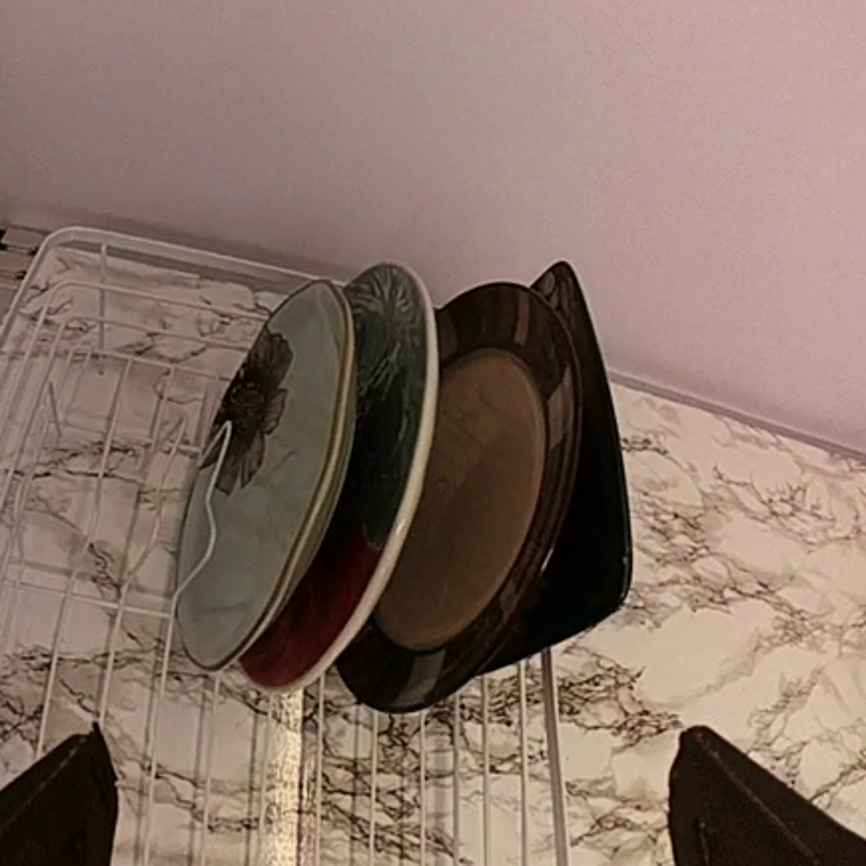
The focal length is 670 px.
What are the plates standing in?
The plates are standing in a white wire dish rack.
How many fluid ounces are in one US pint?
16 fluid ounces
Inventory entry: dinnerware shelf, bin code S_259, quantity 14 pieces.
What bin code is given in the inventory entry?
The bin code given is S_259.
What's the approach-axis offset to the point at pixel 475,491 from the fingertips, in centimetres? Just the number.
20.3
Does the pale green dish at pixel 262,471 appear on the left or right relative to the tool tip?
left
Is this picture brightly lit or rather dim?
It is rather dim, with a slightly grainy look.
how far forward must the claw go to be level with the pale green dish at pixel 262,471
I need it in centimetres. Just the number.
20.1
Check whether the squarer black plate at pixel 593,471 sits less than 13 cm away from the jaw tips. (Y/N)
N
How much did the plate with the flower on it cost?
Can't tell from the photo.
